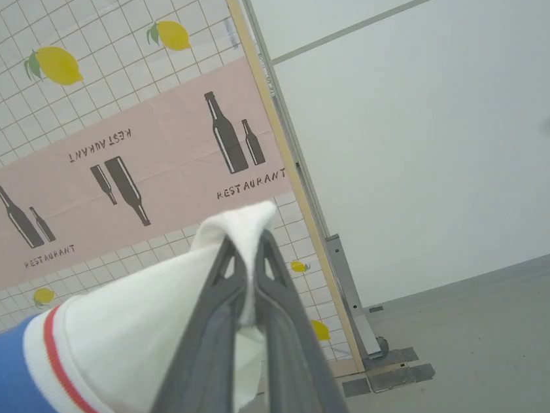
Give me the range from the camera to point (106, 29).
Roughly 65.8 centimetres.
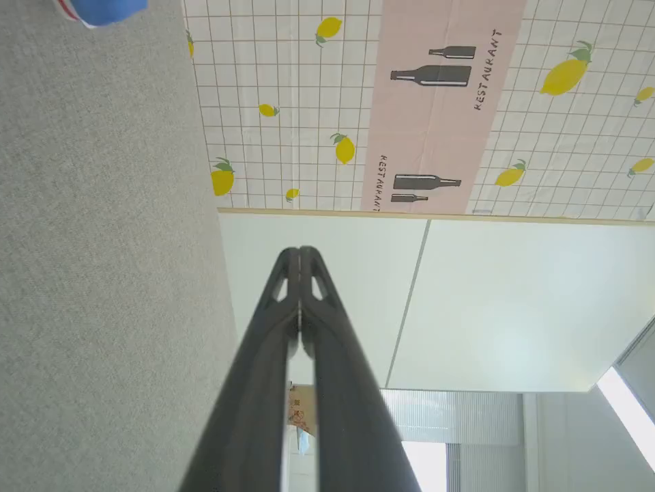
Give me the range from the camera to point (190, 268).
Roughly 30.7 centimetres.
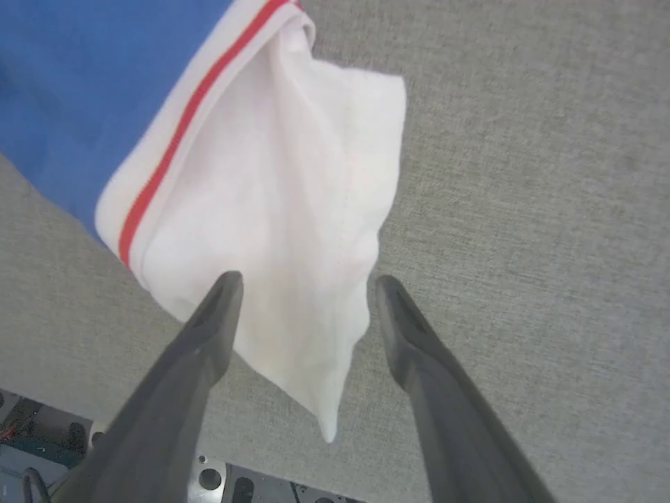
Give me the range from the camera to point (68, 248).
Roughly 13.2 centimetres.
